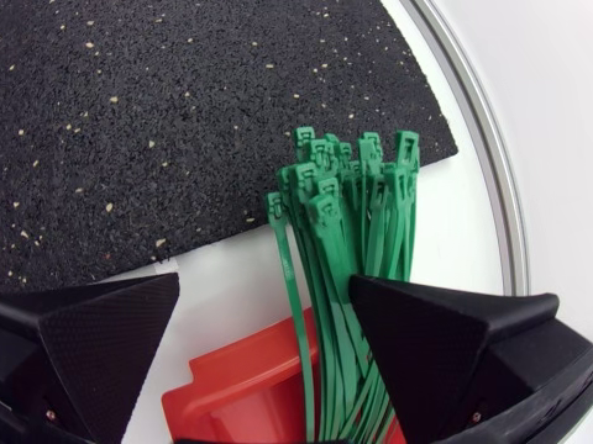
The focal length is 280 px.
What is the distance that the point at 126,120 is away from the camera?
0.145 metres

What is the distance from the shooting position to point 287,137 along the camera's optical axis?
0.624 ft

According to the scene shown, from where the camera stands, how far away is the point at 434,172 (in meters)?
0.272

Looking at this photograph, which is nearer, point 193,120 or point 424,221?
point 193,120

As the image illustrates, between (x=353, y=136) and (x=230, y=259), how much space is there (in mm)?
134

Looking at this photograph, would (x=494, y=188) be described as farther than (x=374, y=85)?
Yes

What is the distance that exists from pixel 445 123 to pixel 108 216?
1.079 feet

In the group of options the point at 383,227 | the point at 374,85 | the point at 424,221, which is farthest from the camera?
the point at 424,221

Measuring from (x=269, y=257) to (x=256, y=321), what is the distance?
0.045m

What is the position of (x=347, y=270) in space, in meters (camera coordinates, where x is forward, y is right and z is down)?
(0.112, 0.021, 0.020)

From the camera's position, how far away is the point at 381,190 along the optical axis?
118mm

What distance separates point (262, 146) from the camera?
7.16 inches

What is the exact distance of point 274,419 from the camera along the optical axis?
175mm

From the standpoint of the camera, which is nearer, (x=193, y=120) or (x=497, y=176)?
(x=193, y=120)

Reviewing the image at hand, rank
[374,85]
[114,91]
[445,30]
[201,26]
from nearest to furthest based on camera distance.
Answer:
[114,91] < [201,26] < [374,85] < [445,30]

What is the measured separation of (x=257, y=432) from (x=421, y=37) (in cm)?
49.5

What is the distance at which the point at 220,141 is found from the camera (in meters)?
0.170

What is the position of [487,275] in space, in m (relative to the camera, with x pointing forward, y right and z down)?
(0.313, 0.261, 0.075)

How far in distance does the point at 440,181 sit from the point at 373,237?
0.207m

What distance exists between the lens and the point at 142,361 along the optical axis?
7.0cm

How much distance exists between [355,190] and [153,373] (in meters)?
0.166

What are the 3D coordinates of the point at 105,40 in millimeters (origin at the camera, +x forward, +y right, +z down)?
(137, -136, -133)

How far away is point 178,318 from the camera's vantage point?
16.0cm
